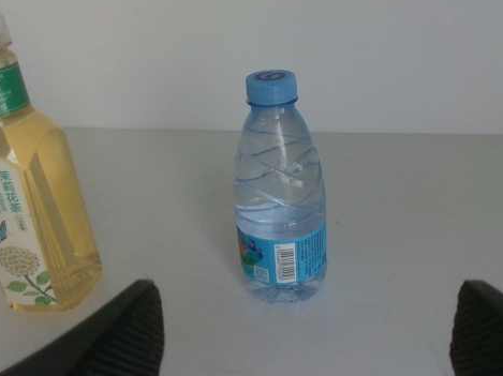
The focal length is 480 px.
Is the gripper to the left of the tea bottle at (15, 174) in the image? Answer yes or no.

no

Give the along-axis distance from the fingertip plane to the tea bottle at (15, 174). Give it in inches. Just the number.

7.0

